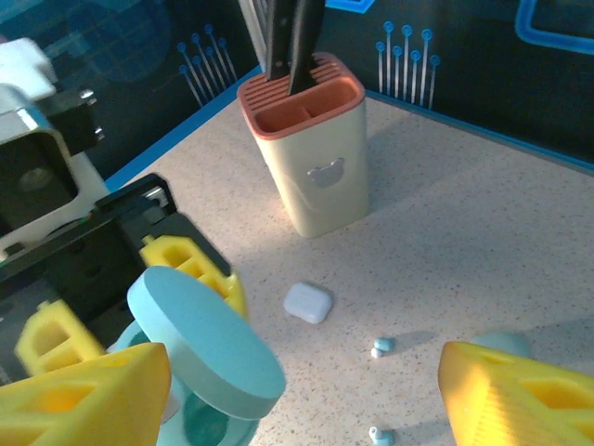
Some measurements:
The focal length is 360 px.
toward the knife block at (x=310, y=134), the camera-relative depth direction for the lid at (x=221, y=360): farther
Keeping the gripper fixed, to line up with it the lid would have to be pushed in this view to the right.
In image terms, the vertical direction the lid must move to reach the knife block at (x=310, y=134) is up.
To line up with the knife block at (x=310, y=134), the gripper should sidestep right.
